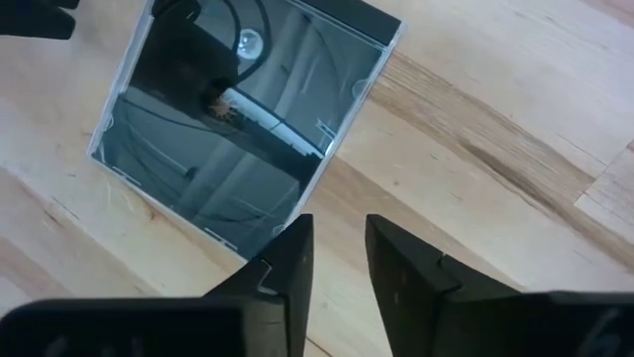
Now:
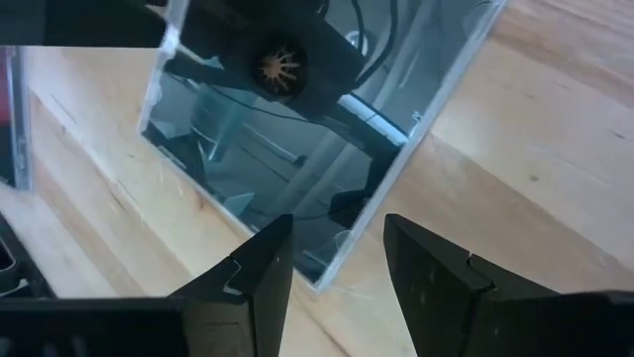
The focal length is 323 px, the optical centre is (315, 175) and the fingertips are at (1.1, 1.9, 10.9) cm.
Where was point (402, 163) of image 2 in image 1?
[317, 172]
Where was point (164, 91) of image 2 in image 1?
[117, 120]
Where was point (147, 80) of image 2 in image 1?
[97, 109]
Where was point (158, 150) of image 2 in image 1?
[112, 170]
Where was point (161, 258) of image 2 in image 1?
[108, 267]
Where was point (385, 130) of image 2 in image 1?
[291, 139]
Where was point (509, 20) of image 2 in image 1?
[378, 89]
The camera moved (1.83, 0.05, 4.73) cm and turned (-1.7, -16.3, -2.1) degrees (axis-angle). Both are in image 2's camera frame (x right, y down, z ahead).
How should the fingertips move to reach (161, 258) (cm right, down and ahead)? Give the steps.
Same point in image 1: (108, 267)
Lens distortion: small
Corrected for the turn = (108, 267) rotated by (1.7, 16.3, 2.1) degrees = (219, 241)
Disparity in x = 219 - 161 = 58 px
Pixels from centre = 219 - 315 = -96 px
Depth = (focal length * move right - pixels from centre * move ahead) / disparity = (323 * 1.83 - (-96) * 4.73) / 58 = (591.09 - (-454.08)) / 58 = 1045.17 / 58 = 18.0 cm
Right of the camera = (x - centre x) * depth / focal length = (161 - 315) * 18.0 / 323 = -8.6 cm
Down from the camera = (y - centre y) * depth / focal length = (258 - 175) * 18.0 / 323 = 4.6 cm
From the fingertips = (right, down, depth) - fingertips = (-8.6, 4.6, 18.0) - (1.1, 1.9, 10.9) = (-9.7, 2.7, 7.1) cm
Would the fingertips close on that exact spot? no
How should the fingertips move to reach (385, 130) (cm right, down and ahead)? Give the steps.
Same point in image 1: (291, 139)
Lens distortion: small
Corrected for the turn = (291, 139) rotated by (1.7, 16.3, 2.1) degrees = (386, 129)
Disparity in x = 386 - 385 = 1 px, too small to triangulate
Depth by eye ~ 11.4 cm
Right of the camera = (x - centre x) * depth / focal length = (385 - 315) * 11.4 / 323 = 2.5 cm
Down from the camera = (y - centre y) * depth / focal length = (130 - 175) * 11.4 / 323 = -1.6 cm
From the fingertips = (right, down, depth) - fingertips = (2.5, -1.6, 11.4) - (1.1, 1.9, 10.9) = (1.4, -3.5, 0.5) cm
Would the fingertips close on that exact spot? no
